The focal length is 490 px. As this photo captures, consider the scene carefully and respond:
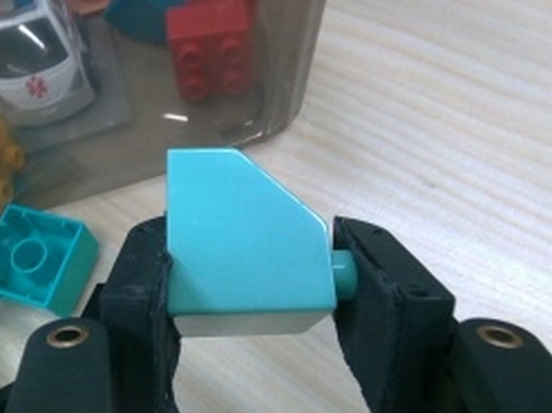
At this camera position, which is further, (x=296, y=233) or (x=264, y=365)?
(x=264, y=365)

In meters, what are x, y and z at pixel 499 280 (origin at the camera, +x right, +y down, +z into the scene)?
(0.077, 0.026, 0.179)

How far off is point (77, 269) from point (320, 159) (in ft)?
0.342

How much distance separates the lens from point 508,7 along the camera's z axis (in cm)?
24.2

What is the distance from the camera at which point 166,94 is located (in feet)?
0.513

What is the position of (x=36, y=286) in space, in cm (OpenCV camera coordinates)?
(-8.4, 2.8, 16.0)

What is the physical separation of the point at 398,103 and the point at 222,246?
152mm

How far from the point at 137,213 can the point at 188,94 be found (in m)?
0.056

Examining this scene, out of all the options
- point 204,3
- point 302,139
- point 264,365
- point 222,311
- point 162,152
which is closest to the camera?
point 222,311

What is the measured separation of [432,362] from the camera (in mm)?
76

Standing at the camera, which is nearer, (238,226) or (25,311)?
(238,226)

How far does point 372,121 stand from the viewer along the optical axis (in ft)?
0.692

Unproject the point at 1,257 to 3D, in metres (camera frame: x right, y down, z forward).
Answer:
(-0.097, 0.018, 0.161)

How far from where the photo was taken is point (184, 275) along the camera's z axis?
83mm

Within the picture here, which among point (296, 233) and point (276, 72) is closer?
point (296, 233)

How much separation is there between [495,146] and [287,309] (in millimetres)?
154

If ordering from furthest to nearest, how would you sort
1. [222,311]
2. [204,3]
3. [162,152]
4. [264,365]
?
1. [162,152]
2. [264,365]
3. [204,3]
4. [222,311]

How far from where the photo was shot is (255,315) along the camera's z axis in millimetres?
83

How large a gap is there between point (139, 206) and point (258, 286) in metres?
0.120

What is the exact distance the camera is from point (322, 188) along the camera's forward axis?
0.642ft

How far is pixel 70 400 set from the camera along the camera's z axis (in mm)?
53

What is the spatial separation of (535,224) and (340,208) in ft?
0.228

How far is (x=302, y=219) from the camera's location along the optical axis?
0.298 ft
